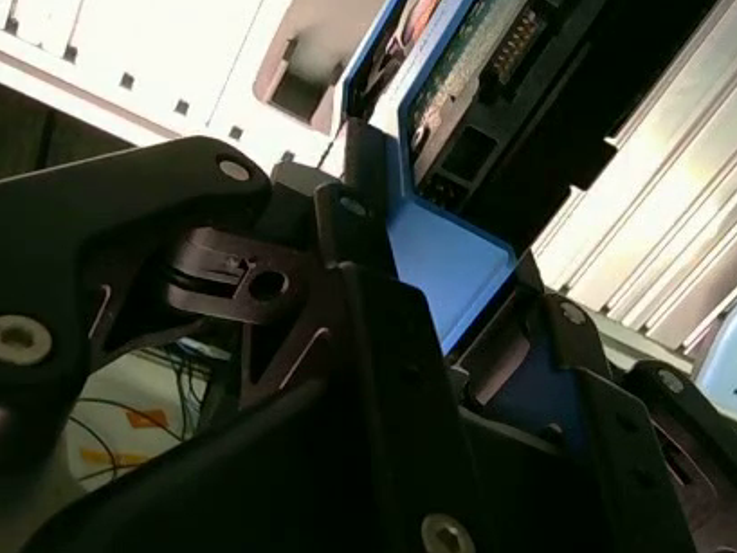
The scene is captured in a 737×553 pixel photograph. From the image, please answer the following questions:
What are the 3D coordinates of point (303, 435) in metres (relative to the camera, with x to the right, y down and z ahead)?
(-0.007, 0.017, 0.079)

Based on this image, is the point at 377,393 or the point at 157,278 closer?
the point at 377,393

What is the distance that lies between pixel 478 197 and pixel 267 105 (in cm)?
37.3

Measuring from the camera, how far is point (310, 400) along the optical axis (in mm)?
84

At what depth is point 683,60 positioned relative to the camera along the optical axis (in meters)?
0.460

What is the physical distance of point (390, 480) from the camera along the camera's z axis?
7.1 cm

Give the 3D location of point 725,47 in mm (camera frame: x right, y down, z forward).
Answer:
(231, -148, 452)

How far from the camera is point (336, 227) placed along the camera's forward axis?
11.1 cm

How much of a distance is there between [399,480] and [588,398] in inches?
1.65

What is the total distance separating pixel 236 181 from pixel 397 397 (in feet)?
0.148

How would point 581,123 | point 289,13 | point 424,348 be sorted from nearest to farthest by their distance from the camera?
point 424,348 → point 581,123 → point 289,13

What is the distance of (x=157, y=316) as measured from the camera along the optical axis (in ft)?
0.356

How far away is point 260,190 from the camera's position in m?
0.111

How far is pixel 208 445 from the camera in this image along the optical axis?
0.074 meters

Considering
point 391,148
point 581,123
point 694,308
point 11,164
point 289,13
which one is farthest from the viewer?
point 11,164

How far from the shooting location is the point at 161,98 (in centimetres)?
48.2

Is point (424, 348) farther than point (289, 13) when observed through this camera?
No

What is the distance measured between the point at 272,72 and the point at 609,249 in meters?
0.281

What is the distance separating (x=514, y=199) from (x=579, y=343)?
29 mm

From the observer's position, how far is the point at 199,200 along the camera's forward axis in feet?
0.329

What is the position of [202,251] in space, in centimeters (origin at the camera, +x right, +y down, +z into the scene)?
(-2.5, -0.4, 10.6)

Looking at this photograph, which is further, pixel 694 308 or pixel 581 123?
pixel 694 308

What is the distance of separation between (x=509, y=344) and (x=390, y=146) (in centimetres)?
4.9
